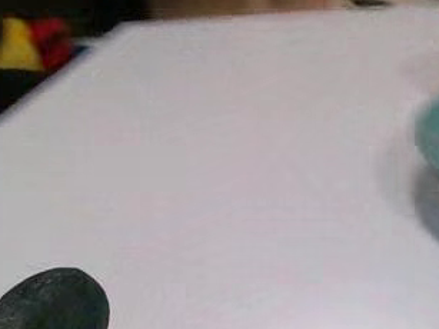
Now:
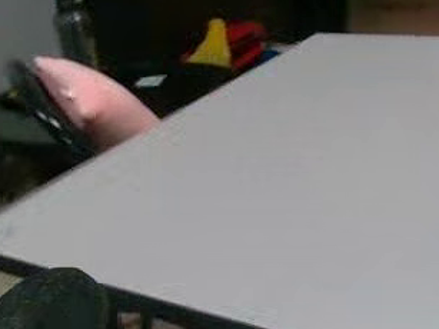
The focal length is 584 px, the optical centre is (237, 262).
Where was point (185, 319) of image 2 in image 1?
out of view
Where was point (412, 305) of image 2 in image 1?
[287, 298]
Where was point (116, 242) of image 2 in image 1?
out of view
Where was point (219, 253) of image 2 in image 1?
hidden
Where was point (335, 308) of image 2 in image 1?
[211, 318]
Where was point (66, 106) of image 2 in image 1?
out of view
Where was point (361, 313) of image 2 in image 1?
[239, 319]
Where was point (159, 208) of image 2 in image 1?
out of view
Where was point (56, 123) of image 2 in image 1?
out of view
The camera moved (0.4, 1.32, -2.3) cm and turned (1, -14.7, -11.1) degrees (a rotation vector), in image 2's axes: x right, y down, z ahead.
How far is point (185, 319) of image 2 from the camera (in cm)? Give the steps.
Match in image 1: out of view, so can't triangulate
Depth by eye ~ 32.9 cm
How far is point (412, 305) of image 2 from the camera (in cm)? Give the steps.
Match in image 1: (287, 298)
Lens distortion: small
Without the rotation = (287, 298) rotated by (-1, 14.7, 11.1) degrees = (434, 335)
Parallax in y = 335 - 305 = 30 px
Pixels from centre = 335 - 262 = 73 px
Depth = (focal length * move down - pixels from centre * move ahead) / parallax = (584 * 1.32 - 73 * (-2.3)) / 30 = (770.88 - (-167.9)) / 30 = 938.78 / 30 = 31.3 cm
